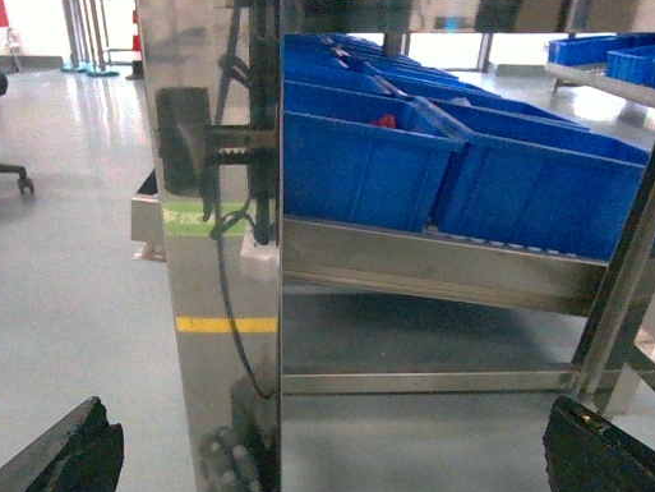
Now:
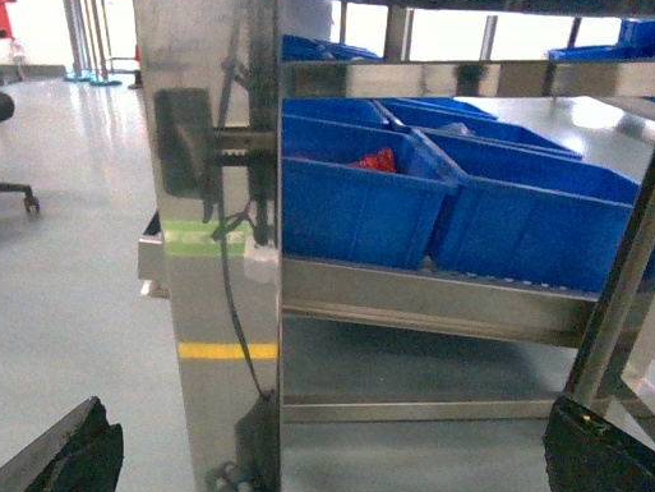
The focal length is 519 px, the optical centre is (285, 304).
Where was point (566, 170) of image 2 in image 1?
[574, 138]
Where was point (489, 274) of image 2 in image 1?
[495, 239]
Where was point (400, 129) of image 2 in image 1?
[402, 98]
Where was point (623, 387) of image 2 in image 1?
[636, 353]
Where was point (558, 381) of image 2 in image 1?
[567, 351]
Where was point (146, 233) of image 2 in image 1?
[140, 192]
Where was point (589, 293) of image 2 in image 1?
[598, 259]
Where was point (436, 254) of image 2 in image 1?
[440, 218]
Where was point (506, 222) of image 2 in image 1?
[513, 184]
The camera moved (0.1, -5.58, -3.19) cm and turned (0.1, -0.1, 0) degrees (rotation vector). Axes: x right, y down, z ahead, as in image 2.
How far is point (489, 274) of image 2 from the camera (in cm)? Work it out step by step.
In image 1: (495, 239)
Lens distortion: small
With the camera's turn undone = (495, 239) rotated by (-0.1, 0.1, 0) degrees = (496, 240)
Disparity in y = 240 − 274 = -34 px
Pixels from centre = 240 − 304 = -64 px
Depth = (focal length × move down − pixels from centre × move ahead) / disparity = (519 × (-5.58) − (-64) × (-3.19)) / (-34) = (-2896.02 − 204.16) / (-34) = -3100.18 / (-34) = 91.2 cm
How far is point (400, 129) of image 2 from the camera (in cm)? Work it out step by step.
In image 1: (402, 98)
Lens distortion: small
With the camera's turn undone = (402, 98) rotated by (-0.1, 0.1, 0) degrees = (403, 99)
Disparity in y = 99 − 129 = -30 px
Pixels from centre = 99 − 304 = -205 px
Depth = (focal length × move down − pixels from centre × move ahead) / disparity = (519 × (-5.58) − (-205) × (-3.19)) / (-30) = (-2896.02 − 653.95) / (-30) = -3549.97 / (-30) = 118.3 cm
